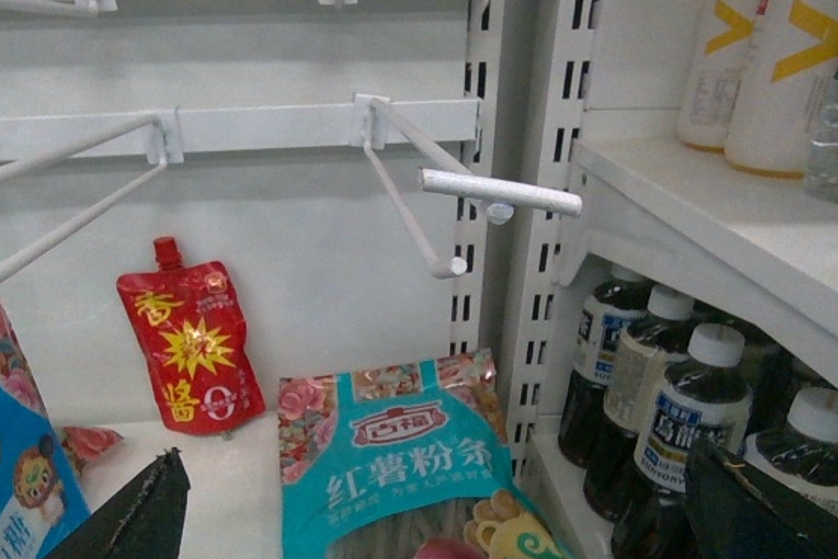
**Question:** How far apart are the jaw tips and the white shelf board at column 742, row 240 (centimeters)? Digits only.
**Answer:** 25.8

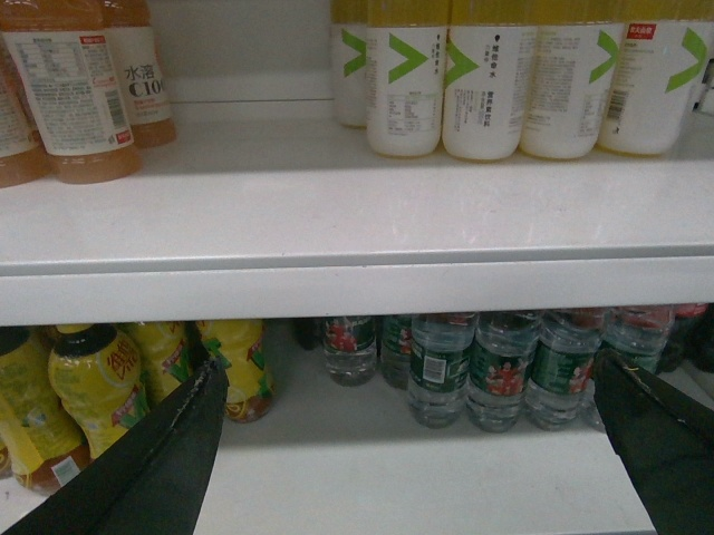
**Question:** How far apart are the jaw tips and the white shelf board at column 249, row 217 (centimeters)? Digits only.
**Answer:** 21.5

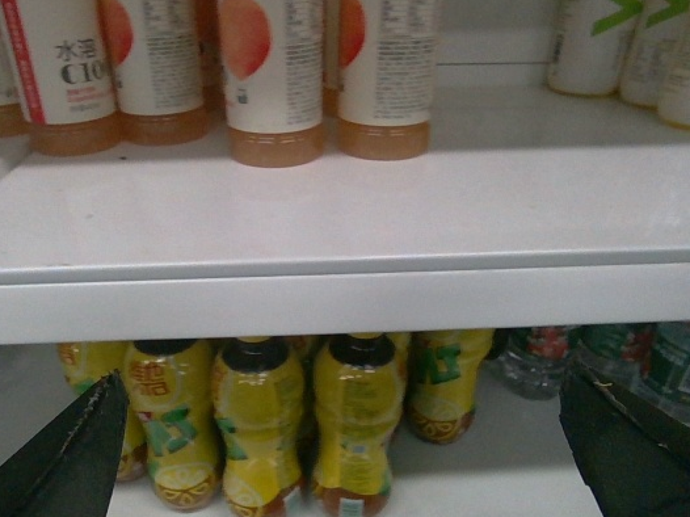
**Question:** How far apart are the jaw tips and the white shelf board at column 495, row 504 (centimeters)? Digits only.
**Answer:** 42.9

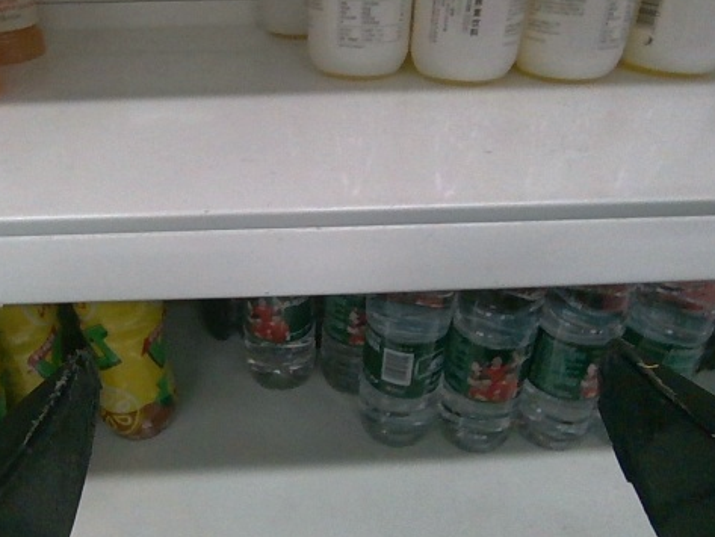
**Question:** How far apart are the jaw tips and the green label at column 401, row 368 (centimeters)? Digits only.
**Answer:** 36.7

